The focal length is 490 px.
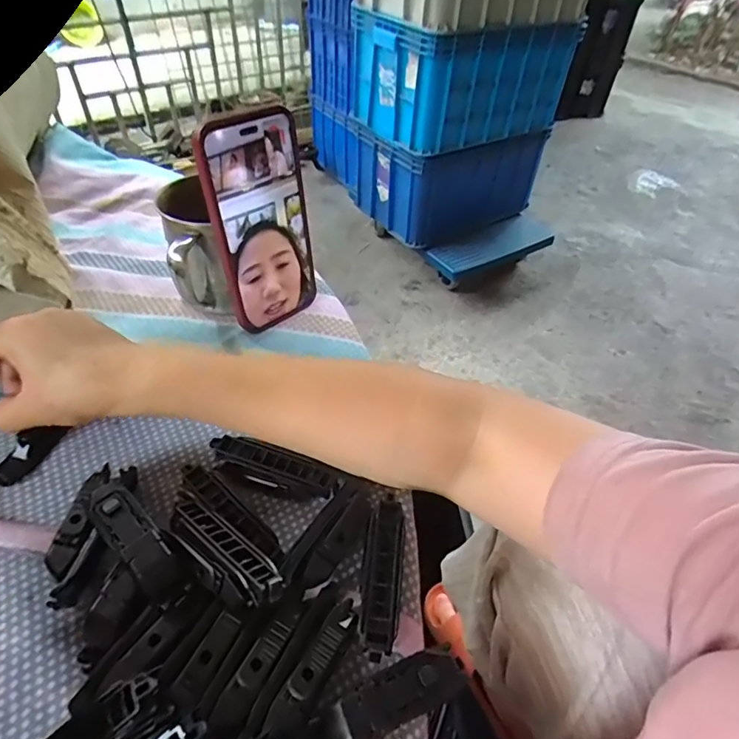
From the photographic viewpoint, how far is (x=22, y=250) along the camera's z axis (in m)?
0.35

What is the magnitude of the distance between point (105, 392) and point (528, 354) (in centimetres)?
147.9

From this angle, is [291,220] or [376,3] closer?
[291,220]

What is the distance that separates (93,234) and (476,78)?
1282mm

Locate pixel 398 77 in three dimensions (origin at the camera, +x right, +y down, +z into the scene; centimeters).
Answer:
(8.8, -87.1, 143.9)

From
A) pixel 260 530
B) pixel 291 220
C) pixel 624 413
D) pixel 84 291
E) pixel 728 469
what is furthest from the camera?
pixel 624 413

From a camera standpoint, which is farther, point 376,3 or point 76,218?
point 376,3

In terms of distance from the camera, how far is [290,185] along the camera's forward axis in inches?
14.41

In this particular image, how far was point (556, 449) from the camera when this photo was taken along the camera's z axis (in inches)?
10.54

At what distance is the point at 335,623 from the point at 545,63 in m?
1.81

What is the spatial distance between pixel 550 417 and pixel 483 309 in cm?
147.8

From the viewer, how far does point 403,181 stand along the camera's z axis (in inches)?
62.78

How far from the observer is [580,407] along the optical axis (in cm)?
146.6

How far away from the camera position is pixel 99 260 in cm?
46.4

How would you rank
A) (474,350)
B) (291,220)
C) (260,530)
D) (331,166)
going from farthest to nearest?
(331,166) → (474,350) → (291,220) → (260,530)

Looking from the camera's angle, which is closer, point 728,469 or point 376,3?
point 728,469

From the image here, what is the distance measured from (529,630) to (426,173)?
57.18 inches

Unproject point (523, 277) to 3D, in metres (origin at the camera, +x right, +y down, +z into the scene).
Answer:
(0.594, -0.355, 1.871)

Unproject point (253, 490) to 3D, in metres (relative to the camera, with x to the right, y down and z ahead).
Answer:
(-0.072, 0.075, 0.305)

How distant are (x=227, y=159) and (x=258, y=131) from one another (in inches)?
1.15

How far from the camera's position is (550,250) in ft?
6.48

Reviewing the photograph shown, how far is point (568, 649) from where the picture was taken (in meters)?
0.33

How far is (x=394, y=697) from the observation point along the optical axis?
8.58 inches
